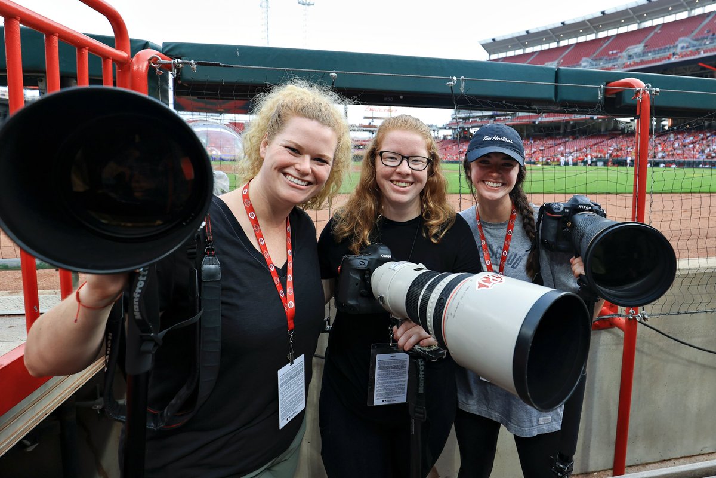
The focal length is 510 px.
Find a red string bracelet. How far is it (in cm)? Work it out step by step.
Position in the image: (89, 306)
Opposite edges: (77, 302), (119, 299)
Size in the image = √((119 − 77)² + (302 − 299)²) = 42 px
Actual size ≈ 5.9 cm
Distance from the camera = focal length × actual size ÷ size in the image = 510 × 5.9 ÷ 42 = 71.6 cm
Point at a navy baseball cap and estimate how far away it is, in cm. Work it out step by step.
Position in the image: (496, 143)
Opposite edges: (469, 141), (523, 144)
Size in the image = √((523 − 469)² + (144 − 141)²) = 54 px
Actual size ≈ 14.9 cm
Distance from the camera = focal length × actual size ÷ size in the image = 510 × 14.9 ÷ 54 = 140.7 cm
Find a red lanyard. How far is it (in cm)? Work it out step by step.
Position in the image: (269, 263)
Opposite edges: (247, 183), (291, 352)
Size in the image = √((291 − 247)² + (352 − 183)²) = 175 px
Actual size ≈ 36.6 cm
Distance from the camera = focal length × actual size ÷ size in the image = 510 × 36.6 ÷ 175 = 106.7 cm
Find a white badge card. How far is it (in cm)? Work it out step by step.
Position in the image: (291, 391)
Opposite edges: (285, 426), (301, 353)
Size in the image = √((301 − 285)² + (426 − 353)²) = 75 px
Actual size ≈ 15.9 cm
Distance from the camera = focal length × actual size ÷ size in the image = 510 × 15.9 ÷ 75 = 108.1 cm
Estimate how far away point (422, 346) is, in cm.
106.2
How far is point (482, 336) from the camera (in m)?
0.76
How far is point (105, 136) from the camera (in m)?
0.63
